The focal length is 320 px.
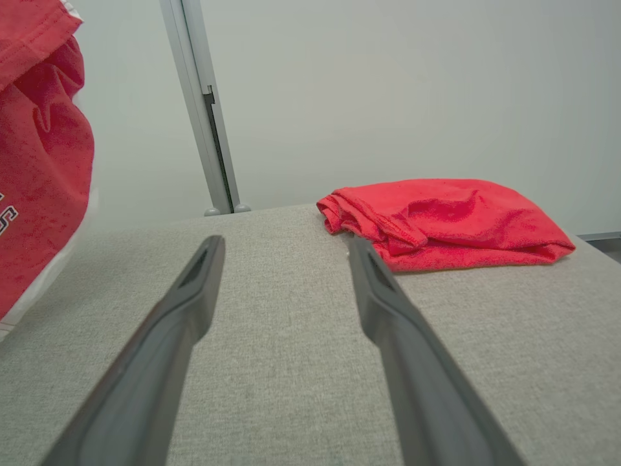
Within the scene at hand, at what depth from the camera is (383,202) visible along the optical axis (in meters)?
0.328

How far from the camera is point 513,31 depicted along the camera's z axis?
569mm

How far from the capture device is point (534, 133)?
0.671 m

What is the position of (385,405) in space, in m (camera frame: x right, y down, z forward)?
(0.042, 0.099, 0.182)

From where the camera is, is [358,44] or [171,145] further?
[171,145]

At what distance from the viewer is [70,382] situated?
0.657 feet

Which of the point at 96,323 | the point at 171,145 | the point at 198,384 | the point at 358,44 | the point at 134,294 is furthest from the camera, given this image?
the point at 171,145

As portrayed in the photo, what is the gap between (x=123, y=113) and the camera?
1.904 ft

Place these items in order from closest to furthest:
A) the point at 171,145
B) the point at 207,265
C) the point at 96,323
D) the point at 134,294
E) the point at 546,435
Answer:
the point at 207,265 < the point at 546,435 < the point at 96,323 < the point at 134,294 < the point at 171,145

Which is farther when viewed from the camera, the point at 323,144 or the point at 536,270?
the point at 323,144

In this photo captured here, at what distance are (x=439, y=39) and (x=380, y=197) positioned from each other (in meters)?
0.414

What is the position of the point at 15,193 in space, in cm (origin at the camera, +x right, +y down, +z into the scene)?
(-21.6, -2.9, 21.1)

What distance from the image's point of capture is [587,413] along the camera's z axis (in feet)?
0.560

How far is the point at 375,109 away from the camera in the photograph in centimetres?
62.3

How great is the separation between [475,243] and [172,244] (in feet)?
1.018

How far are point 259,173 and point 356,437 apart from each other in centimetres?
57.2

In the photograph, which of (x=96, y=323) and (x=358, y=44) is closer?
(x=96, y=323)

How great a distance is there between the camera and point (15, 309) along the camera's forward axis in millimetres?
219

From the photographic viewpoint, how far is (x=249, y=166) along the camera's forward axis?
0.659m

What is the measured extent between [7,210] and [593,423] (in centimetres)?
39.0

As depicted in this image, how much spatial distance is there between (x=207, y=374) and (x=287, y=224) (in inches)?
8.07

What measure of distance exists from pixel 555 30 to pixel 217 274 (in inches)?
30.48

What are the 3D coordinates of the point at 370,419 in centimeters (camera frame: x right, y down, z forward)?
(3.3, 10.3, 17.6)
